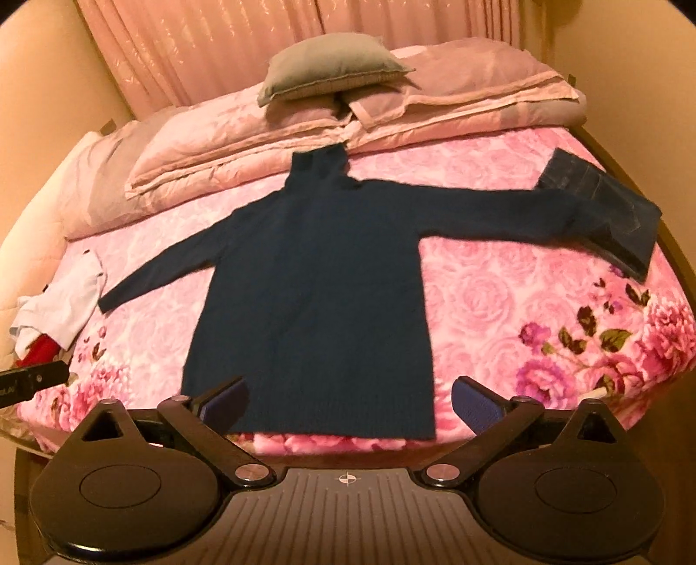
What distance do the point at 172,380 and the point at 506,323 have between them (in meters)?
0.63

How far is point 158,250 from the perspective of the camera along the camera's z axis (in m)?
0.81

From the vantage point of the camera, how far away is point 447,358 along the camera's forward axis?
48.3 cm

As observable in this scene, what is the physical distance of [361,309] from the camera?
1.828ft

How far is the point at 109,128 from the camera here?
1471 mm

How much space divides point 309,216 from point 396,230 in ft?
0.69

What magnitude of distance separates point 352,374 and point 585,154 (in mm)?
875

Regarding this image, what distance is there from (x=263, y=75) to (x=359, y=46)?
121.5cm

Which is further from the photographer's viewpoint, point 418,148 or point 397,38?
point 397,38

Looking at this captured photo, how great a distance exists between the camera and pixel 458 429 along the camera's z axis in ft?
1.37

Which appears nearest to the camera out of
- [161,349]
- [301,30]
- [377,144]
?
[161,349]

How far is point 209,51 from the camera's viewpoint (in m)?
1.35

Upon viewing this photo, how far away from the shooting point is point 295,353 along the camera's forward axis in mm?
539

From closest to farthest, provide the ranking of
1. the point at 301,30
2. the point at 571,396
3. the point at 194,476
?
1. the point at 194,476
2. the point at 571,396
3. the point at 301,30

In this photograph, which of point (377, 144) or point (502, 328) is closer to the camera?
point (502, 328)

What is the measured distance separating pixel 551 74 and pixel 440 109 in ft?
1.37

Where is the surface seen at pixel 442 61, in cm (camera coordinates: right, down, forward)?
(29.3, -74.1, 76.8)

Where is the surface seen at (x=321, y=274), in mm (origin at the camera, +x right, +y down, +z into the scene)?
(-49, -50, 619)

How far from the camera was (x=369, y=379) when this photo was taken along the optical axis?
486 millimetres

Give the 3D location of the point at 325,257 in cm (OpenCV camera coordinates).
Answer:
(-4.3, -8.7, 64.0)

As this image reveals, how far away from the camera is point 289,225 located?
0.72m

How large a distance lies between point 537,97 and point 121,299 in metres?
1.32

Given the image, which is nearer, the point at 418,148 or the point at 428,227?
the point at 428,227
